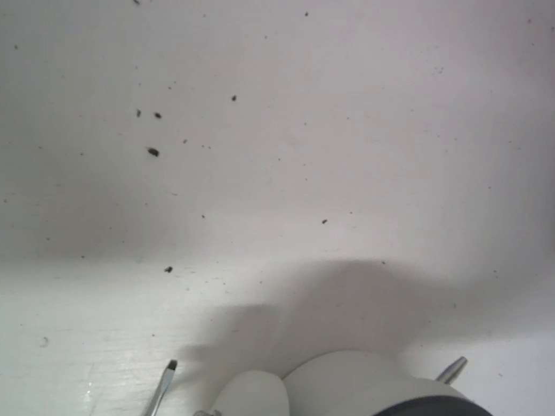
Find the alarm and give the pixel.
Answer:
[348,394]

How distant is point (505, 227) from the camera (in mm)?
205

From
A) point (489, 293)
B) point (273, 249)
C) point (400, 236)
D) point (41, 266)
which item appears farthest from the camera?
point (489, 293)

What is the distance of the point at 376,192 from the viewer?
172mm

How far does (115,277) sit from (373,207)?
0.118m

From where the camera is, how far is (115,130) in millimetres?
130

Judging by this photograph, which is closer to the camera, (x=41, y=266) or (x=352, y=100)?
(x=41, y=266)

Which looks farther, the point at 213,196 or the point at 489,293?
the point at 489,293

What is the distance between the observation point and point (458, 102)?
184 millimetres

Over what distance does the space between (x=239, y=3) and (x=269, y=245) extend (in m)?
0.090

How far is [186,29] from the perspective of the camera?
0.447ft

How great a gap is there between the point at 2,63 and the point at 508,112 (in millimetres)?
223

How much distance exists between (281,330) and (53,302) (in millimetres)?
95

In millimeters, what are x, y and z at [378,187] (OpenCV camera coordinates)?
(46, -8, 173)

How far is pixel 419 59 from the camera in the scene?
0.173 metres

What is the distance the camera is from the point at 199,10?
5.41 inches

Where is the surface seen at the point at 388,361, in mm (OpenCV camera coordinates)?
(57, 74, 182)

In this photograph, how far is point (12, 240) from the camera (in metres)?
0.122
